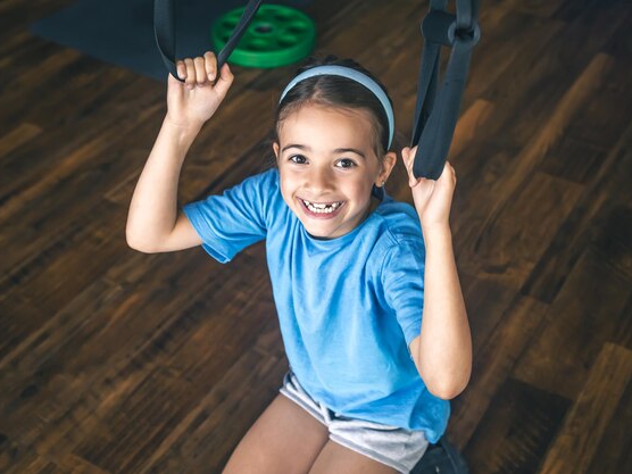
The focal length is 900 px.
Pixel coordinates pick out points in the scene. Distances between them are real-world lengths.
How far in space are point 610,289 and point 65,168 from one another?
133 centimetres

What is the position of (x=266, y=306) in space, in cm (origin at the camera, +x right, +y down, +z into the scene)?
(-10, 15, 190)

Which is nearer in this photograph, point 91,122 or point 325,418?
point 325,418

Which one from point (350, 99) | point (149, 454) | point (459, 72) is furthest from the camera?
point (149, 454)

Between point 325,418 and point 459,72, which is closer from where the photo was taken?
point 459,72

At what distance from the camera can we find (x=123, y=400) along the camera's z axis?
5.57 feet

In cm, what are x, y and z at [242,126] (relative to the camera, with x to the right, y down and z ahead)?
(-20, -30, 242)

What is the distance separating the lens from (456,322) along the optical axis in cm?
108

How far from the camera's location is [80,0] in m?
2.96

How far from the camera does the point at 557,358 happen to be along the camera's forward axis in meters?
1.79

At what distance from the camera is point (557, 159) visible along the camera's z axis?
7.67 ft

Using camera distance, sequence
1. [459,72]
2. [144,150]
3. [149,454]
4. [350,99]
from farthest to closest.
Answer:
[144,150]
[149,454]
[350,99]
[459,72]

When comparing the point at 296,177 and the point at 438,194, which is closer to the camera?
the point at 438,194

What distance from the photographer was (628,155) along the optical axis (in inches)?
92.8

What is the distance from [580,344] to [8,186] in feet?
4.49

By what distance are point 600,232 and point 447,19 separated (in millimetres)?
1289

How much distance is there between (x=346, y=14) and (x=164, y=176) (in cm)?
181

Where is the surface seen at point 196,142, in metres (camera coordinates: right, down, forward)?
(-0.31, -0.25, 2.34)

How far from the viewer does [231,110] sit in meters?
2.48

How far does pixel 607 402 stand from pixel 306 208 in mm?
813

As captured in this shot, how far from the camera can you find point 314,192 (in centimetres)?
120

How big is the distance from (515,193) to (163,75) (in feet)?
3.54

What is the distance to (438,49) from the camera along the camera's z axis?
38.7 inches
